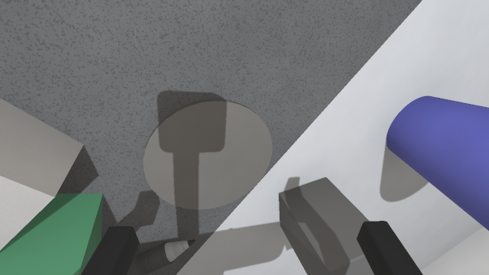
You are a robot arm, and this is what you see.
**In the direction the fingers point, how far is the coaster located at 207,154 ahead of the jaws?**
6.4 centimetres

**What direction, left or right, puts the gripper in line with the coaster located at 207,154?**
left

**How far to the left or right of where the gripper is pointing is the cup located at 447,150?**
14.9 centimetres to the right

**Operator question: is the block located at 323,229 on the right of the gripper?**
yes

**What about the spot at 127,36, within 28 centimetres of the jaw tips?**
yes

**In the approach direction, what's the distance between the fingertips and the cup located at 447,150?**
6.8 centimetres

